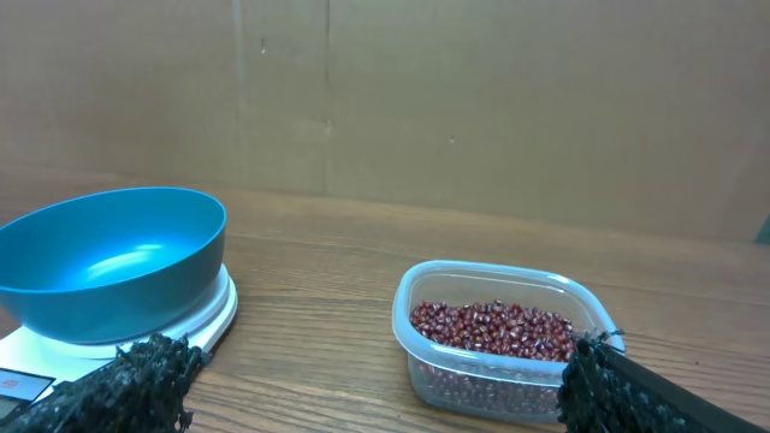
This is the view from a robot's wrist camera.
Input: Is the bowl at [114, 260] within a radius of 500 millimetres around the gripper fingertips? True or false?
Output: True.
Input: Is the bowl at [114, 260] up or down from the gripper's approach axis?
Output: Down.
